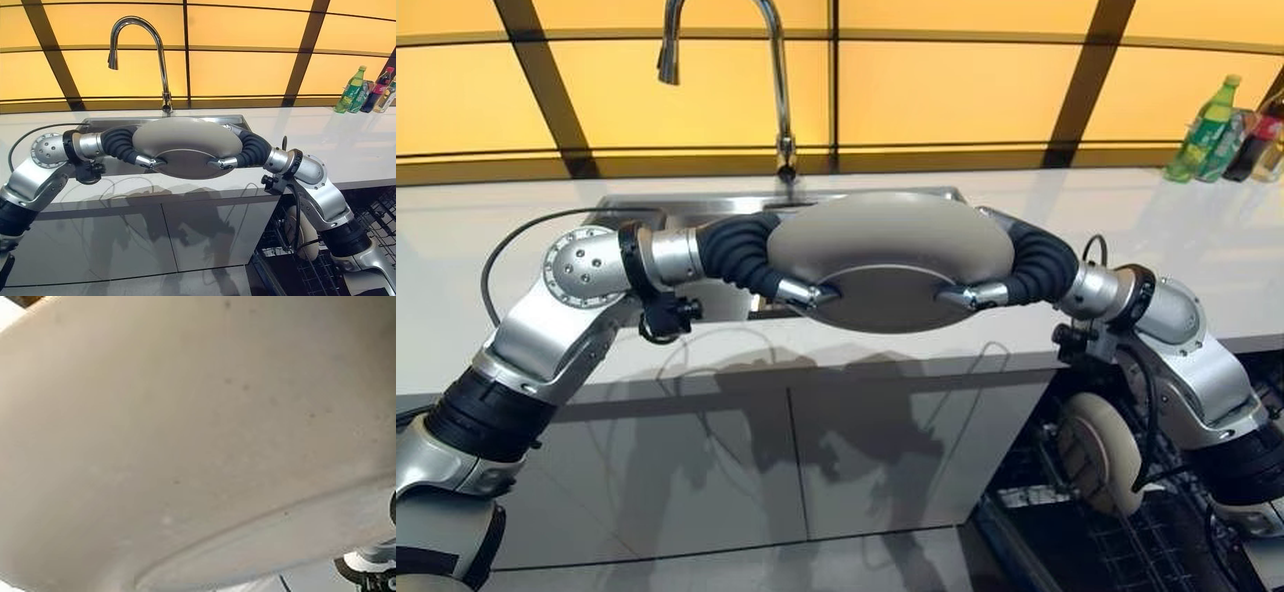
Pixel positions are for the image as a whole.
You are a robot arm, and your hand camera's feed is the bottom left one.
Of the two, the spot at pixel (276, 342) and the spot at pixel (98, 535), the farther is the spot at pixel (98, 535).
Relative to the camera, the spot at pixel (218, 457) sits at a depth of 141 mm.
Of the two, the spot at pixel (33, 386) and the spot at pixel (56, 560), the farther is the spot at pixel (56, 560).
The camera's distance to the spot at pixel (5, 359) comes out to 156 mm.
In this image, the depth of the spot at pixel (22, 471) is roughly 160 mm.
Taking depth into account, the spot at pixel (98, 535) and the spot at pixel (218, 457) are 51 mm apart.
